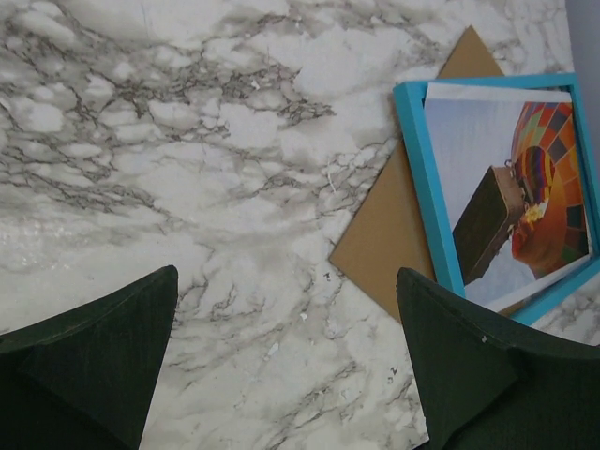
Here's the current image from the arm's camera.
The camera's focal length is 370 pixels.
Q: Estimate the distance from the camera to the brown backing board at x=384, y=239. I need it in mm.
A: The distance between the lens and the brown backing board at x=384, y=239 is 404mm.
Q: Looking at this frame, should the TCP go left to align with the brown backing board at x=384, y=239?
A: nope
